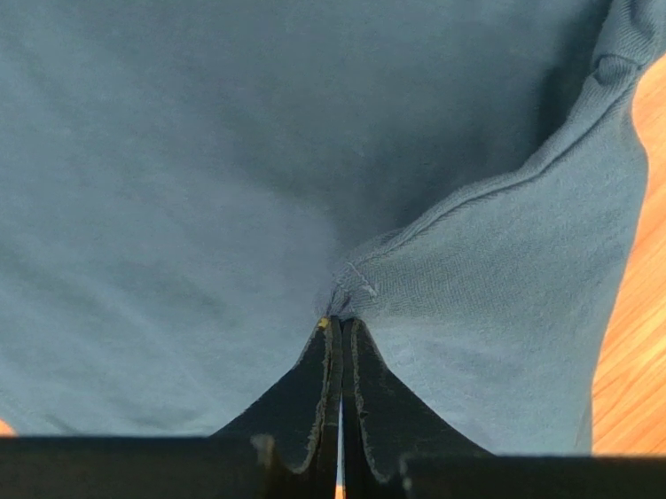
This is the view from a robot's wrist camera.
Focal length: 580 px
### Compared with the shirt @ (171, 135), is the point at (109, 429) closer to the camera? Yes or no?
no

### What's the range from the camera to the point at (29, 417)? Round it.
about 11in

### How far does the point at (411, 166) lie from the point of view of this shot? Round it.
about 7in

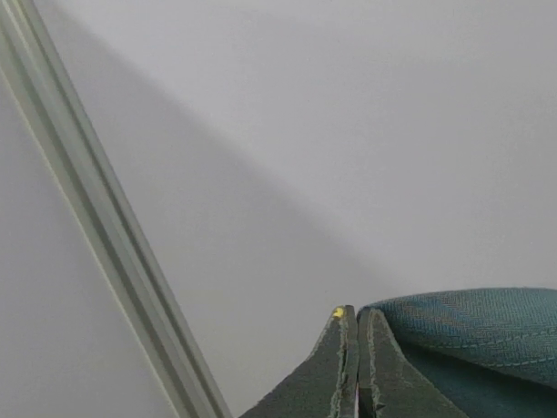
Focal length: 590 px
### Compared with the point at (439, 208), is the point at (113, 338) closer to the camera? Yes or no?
no

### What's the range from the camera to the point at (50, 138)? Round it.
about 19in

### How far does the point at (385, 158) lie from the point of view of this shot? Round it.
about 17in

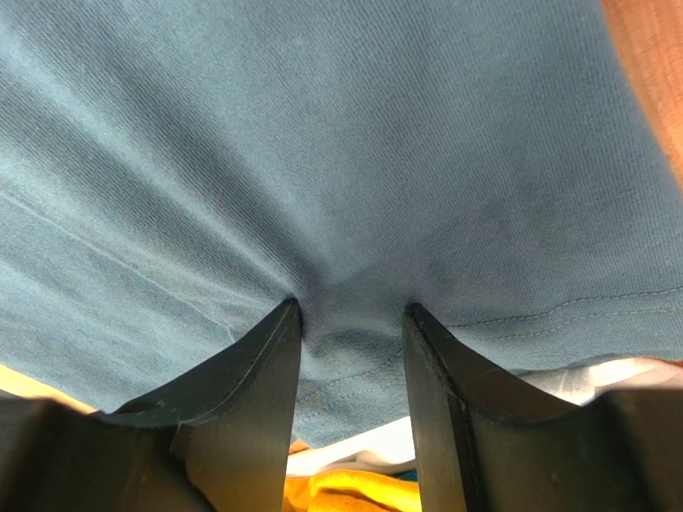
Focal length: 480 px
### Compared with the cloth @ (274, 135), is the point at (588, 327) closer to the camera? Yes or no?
no

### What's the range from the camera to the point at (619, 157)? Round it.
about 4in

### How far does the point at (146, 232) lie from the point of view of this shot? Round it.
about 5in

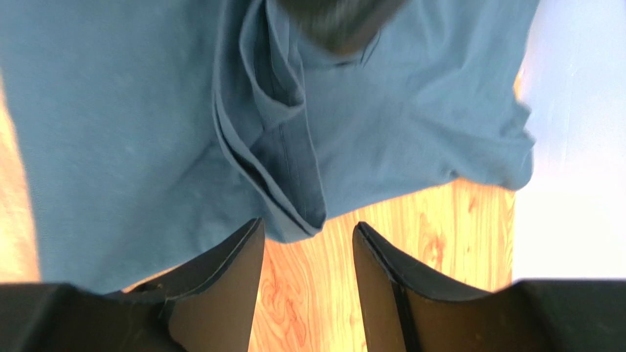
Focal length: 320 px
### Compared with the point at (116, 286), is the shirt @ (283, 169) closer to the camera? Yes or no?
no

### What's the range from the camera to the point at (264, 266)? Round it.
about 10in

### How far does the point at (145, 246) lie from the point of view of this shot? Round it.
about 8in

